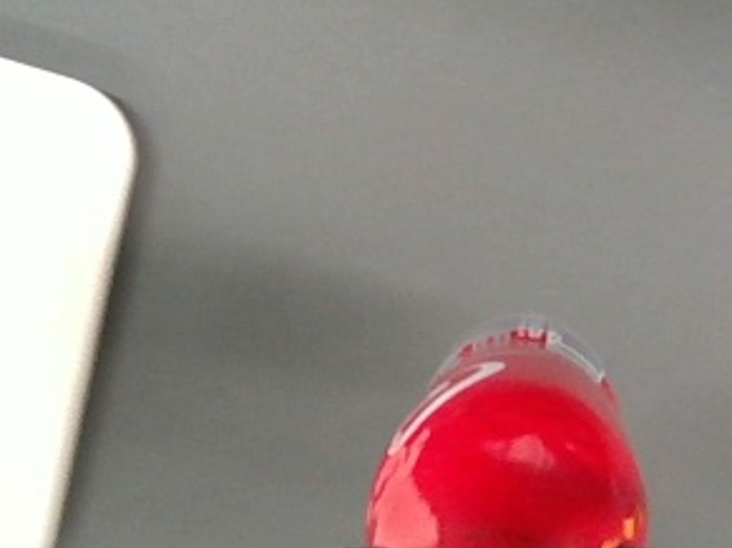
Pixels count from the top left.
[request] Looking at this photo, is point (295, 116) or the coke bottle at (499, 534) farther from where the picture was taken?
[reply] point (295, 116)
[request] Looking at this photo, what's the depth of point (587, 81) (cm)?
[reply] 46.0
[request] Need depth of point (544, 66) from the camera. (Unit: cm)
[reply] 46.3
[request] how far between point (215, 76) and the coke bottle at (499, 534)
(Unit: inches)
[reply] 15.1
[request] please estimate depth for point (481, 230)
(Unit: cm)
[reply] 48.2
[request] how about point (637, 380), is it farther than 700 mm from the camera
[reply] no
